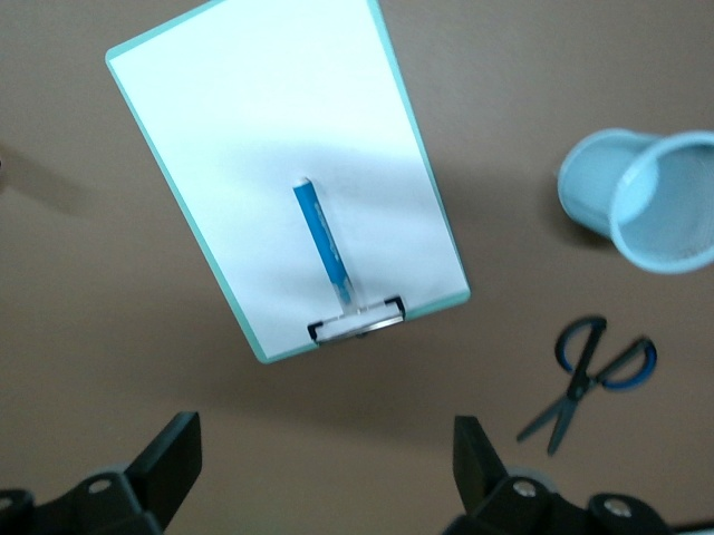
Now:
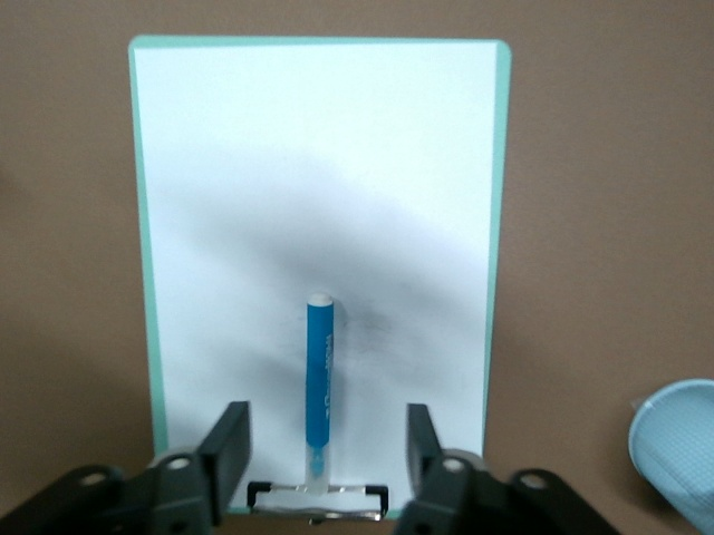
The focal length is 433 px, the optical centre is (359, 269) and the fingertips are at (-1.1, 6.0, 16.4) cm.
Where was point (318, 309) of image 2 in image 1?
[301, 188]
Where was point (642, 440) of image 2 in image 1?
[567, 196]
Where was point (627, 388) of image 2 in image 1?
[546, 161]
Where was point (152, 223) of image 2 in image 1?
[175, 177]
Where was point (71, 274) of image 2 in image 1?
[141, 232]
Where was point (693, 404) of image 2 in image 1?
[594, 156]
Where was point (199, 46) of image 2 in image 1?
[148, 39]
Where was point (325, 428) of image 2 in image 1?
[339, 267]
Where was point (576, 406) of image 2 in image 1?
[512, 189]
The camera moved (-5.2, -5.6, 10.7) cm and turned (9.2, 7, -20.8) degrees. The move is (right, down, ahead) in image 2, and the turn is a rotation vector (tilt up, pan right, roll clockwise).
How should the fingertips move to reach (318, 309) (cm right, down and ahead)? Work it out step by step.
Match in image 1: (301, 188)
Lens distortion: small
Corrected for the turn = (301, 188) rotated by (-9.2, -7, 20.8) degrees = (269, 231)
Disparity in y = 231 - 309 = -78 px
Pixels from centre = 231 - 269 = -38 px
Depth = (focal length · move down - pixels from centre · move ahead) / disparity = (433 · (-5.6) - (-38) · 10.7) / (-78) = (-2424.8 - (-406.6)) / (-78) = -2018.2 / (-78) = 25.9 cm
Right of the camera = (x - centre x) · depth / focal length = (318 - 359) · 25.9 / 433 = -2.5 cm
Down from the camera = (y - centre y) · depth / focal length = (309 - 269) · 25.9 / 433 = 2.4 cm
From the fingertips = (right, down, depth) - fingertips = (-2.5, 2.4, 25.9) - (-1.1, 6.0, 16.4) = (-1.4, -3.6, 9.5) cm
Is that point where the fingertips would close? no
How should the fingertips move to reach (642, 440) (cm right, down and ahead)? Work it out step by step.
Match in image 1: (567, 196)
Lens distortion: small
Corrected for the turn = (567, 196) rotated by (-9.2, -7, 20.8) degrees = (505, 332)
Disparity in x = 505 - 642 = -137 px
Pixels from centre = 505 - 359 = 146 px
Depth = (focal length · move right - pixels from centre · move ahead) / disparity = (433 · (-5.2) - 146 · 10.7) / (-137) = (-2251.6 - 1562.2) / (-137) = -3813.8 / (-137) = 27.8 cm
Right of the camera ≈ 18.4 cm
Down from the camera ≈ 11.2 cm
From the fingertips = (right, down, depth) - fingertips = (18.4, 11.2, 27.8) - (-1.1, 6.0, 16.4) = (19.5, 5.2, 11.4) cm
Is that point where the fingertips would close? no
